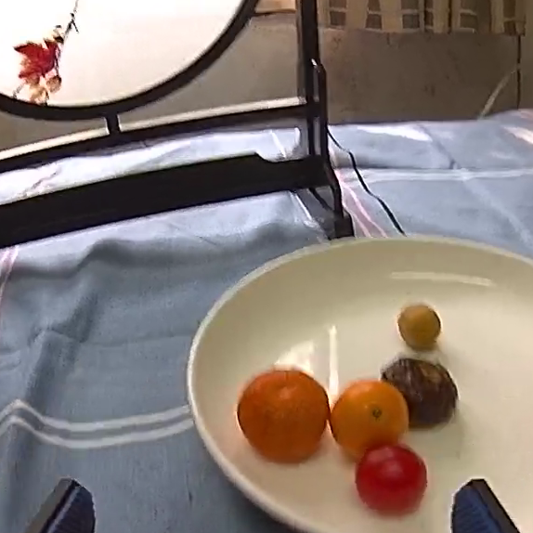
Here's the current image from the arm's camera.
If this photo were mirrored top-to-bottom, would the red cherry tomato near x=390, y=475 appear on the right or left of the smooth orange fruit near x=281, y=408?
right
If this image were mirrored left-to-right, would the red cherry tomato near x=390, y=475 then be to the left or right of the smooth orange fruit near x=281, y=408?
left
